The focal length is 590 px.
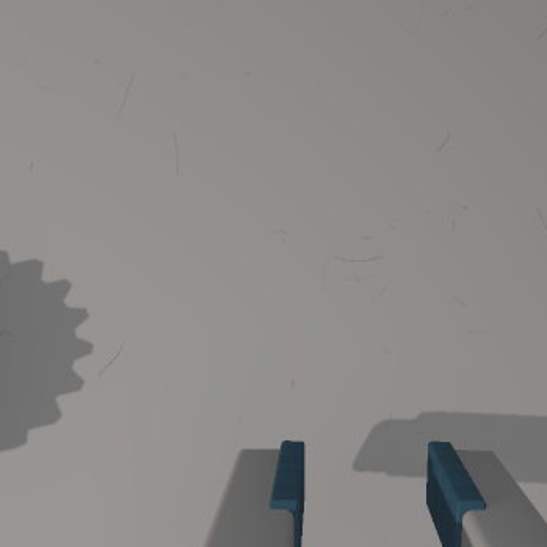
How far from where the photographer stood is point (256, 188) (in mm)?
177

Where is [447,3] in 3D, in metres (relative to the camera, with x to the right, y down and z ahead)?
(0.060, -0.092, 0.206)

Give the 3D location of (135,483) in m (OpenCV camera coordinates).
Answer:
(-0.034, 0.052, 0.147)

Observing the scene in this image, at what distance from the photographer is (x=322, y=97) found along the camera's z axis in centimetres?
18.9

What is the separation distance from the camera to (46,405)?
0.499ft

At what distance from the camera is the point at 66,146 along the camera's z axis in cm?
17.7

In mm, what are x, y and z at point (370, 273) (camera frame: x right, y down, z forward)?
(28, 0, 170)

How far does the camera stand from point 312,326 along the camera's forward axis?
0.536ft

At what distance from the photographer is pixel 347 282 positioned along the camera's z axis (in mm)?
169

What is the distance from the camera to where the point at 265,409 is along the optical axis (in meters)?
0.155

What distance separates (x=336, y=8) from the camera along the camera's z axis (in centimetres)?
20.2

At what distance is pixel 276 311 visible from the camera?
16.4 cm
